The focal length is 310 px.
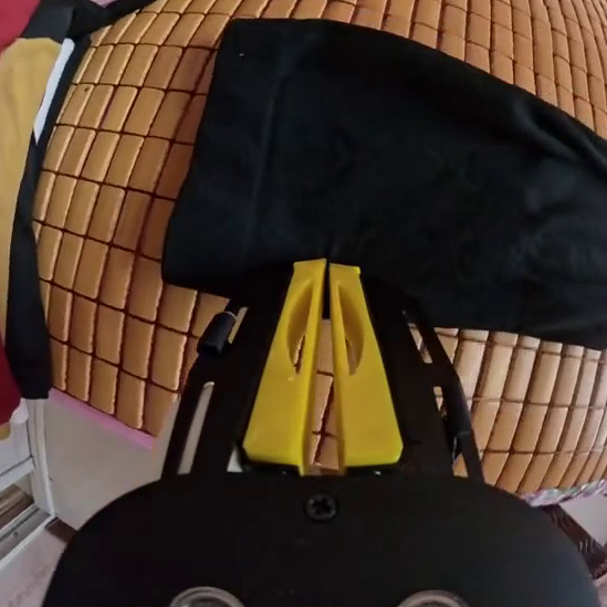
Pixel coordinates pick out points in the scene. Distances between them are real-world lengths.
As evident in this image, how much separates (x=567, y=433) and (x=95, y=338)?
1.288 feet

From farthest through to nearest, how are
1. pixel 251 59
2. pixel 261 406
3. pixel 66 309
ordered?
pixel 66 309 > pixel 251 59 > pixel 261 406

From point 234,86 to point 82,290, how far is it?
0.600ft

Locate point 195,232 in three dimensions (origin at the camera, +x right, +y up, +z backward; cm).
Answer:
(-6.4, 4.0, -17.4)

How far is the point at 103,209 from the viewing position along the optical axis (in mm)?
200

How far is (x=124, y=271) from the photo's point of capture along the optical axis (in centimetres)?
20.2

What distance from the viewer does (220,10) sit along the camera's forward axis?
0.187 meters

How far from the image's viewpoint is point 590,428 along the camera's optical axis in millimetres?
197

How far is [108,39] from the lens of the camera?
0.189 m

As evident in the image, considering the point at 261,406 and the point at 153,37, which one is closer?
the point at 261,406

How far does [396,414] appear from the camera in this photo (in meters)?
0.070

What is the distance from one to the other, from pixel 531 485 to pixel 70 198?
0.455 metres

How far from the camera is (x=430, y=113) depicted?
16.5cm

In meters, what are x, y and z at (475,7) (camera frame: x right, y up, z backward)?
(0.162, 0.282, -0.179)

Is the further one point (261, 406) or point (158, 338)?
point (158, 338)

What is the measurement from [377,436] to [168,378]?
17.9 cm

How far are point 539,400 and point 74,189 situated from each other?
0.407m

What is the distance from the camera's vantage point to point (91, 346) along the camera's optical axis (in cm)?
20.8

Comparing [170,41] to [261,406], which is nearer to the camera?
[261,406]

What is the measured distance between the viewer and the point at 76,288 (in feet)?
0.668

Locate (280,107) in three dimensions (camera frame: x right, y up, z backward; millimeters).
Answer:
(-17, 123, -172)

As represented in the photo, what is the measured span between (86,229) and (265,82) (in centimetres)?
16.9

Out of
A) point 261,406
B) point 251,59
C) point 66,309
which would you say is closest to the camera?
point 261,406
